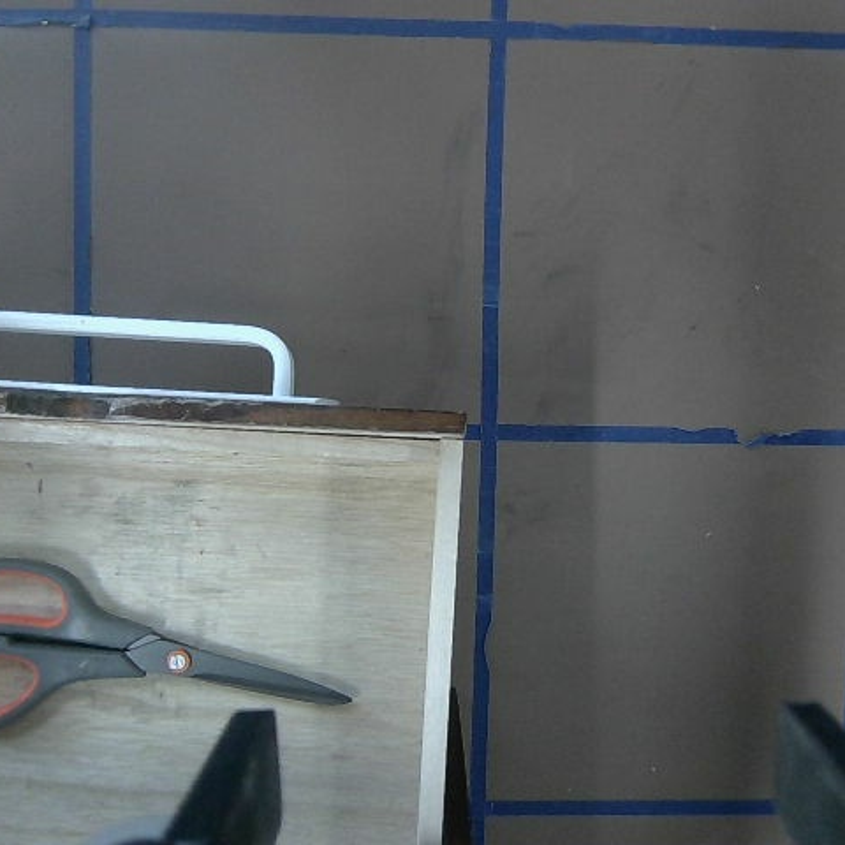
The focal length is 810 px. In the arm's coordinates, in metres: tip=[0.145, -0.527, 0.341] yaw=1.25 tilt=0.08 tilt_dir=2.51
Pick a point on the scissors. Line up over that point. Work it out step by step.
Scissors: pixel (46, 638)
Spot straight below the gripper: (467, 507)
Error right in the image ~ -0.197 m
Error up in the image ~ -0.040 m
Image right, in the arm's axes = (cos(yaw), sin(yaw)) = (cos(1.25), sin(1.25)) = (0.315, 0.949)
Image up, in the arm's axes = (-sin(yaw), cos(yaw)) = (-0.949, 0.315)
Move = error right * image right + error up * image up = -0.197 * (0.315, 0.949) + (-0.040) * (-0.949, 0.315) = (-0.024, -0.200) m
Goal = tip + move = (0.145, -0.527) + (-0.024, -0.200) = (0.121, -0.727) m
Length of the move = sqrt((-0.024)**2 + (-0.200)**2) = 0.201 m
Lined up before moving (within 0.02 m)? 0.201 >= 0.02, so no
